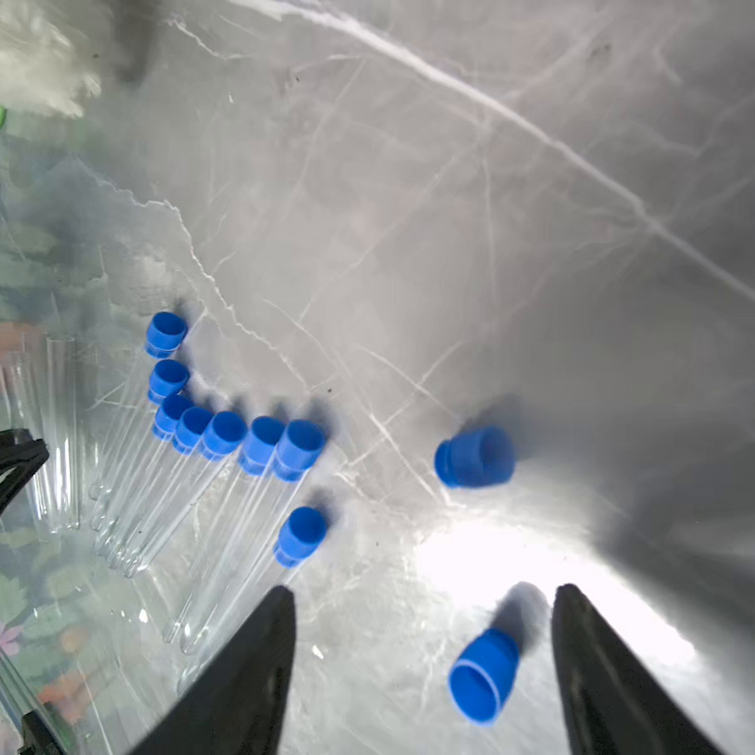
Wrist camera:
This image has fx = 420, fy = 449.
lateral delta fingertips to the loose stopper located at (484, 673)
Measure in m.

0.02 to the right

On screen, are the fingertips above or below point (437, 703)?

above

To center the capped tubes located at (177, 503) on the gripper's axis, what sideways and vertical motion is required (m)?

0.13 to the left; 0.08 down

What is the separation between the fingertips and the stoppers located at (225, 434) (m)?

0.12

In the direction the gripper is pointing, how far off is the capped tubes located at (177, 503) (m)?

0.12

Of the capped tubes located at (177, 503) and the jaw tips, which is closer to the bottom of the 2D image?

the jaw tips

